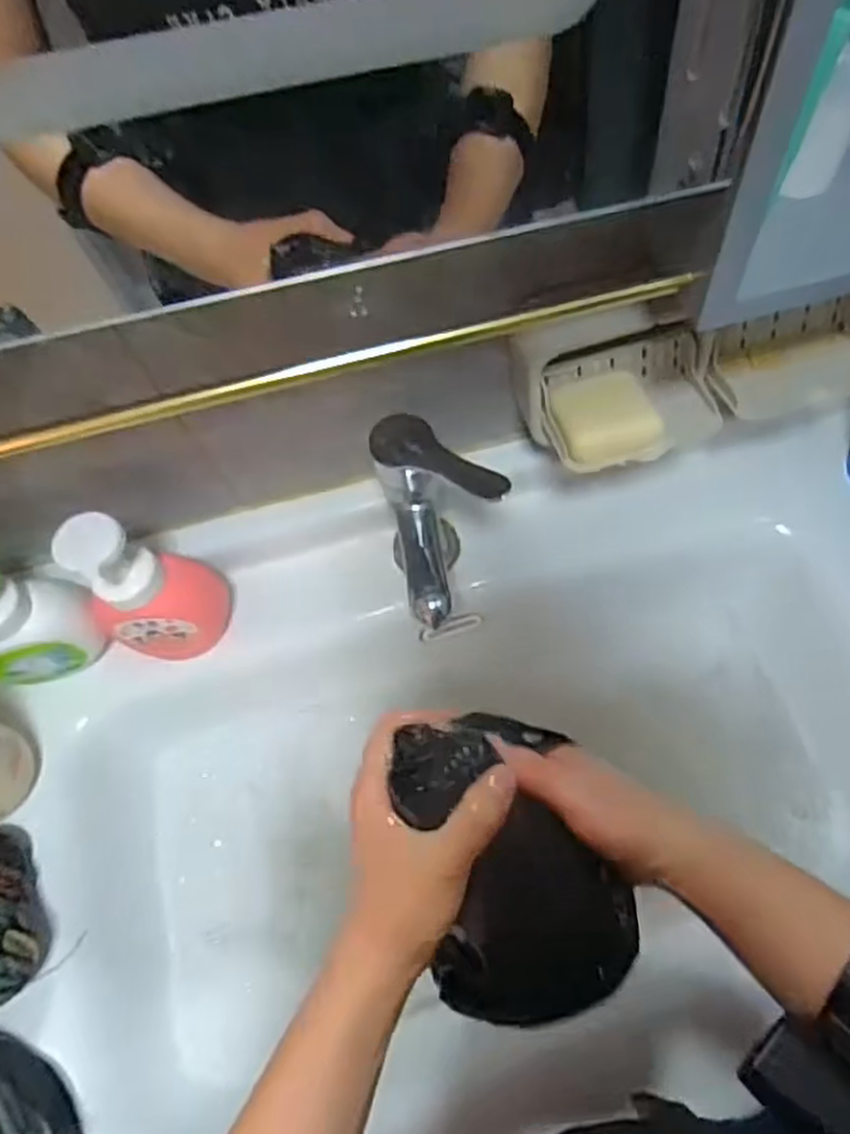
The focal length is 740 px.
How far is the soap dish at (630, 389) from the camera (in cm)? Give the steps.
Endpoints: (520, 411), (698, 359)
True size: about 12.6 cm
Apparent size = sqrt((698 - 520)^2 + (411 - 359)^2) = 185 px
Depth = focal length * true size / apparent size = 740 * 12.6 / 185 = 50.4 cm
